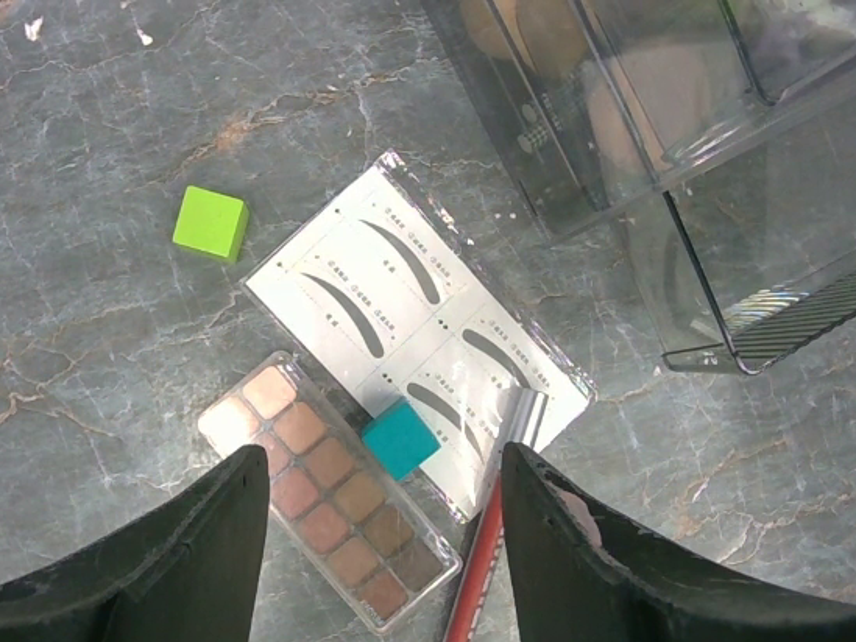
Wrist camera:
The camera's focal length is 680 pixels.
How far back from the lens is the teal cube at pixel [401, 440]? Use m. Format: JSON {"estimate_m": 0.289}
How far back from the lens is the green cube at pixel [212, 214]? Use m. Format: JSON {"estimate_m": 0.279}
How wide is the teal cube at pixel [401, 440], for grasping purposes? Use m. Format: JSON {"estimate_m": 0.024}
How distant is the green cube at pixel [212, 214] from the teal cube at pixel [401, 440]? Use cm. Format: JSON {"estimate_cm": 12.3}
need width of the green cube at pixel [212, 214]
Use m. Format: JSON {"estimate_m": 0.027}
